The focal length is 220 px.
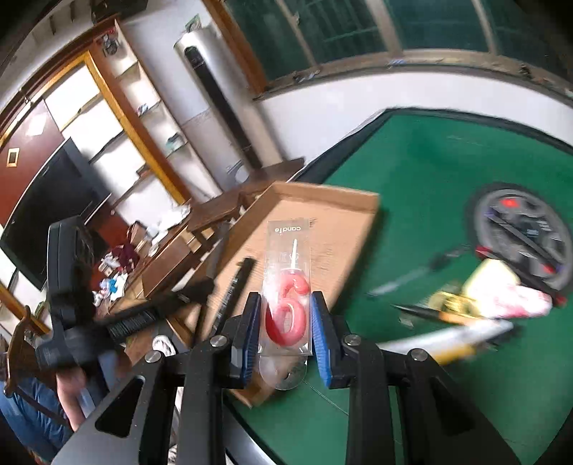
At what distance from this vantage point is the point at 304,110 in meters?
1.556

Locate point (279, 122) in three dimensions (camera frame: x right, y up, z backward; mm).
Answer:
(-51, 1095, -1836)

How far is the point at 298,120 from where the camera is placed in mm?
1675

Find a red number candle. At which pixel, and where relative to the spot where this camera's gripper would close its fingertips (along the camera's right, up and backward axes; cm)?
(287, 286), offset (0.0, 1.1, 0.5)

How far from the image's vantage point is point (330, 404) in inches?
6.64

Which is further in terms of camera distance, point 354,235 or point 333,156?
point 333,156

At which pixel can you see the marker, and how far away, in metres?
(236,283), 0.306 metres

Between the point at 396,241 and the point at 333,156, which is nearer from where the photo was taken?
the point at 396,241

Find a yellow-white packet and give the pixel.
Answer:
(501, 290)

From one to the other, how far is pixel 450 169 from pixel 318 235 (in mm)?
285

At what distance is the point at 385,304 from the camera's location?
0.218 meters

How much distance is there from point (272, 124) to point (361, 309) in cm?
208.5

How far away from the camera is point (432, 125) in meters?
0.433

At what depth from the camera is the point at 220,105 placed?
1.519 metres

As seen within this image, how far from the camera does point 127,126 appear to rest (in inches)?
52.16

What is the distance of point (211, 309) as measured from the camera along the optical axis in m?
0.303

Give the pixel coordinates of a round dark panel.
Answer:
(523,232)

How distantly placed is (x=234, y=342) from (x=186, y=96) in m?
2.173

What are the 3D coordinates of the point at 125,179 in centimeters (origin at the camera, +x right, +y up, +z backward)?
(-142.3, 55.2, -152.6)

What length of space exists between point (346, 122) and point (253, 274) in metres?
1.499

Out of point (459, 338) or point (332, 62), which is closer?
point (459, 338)
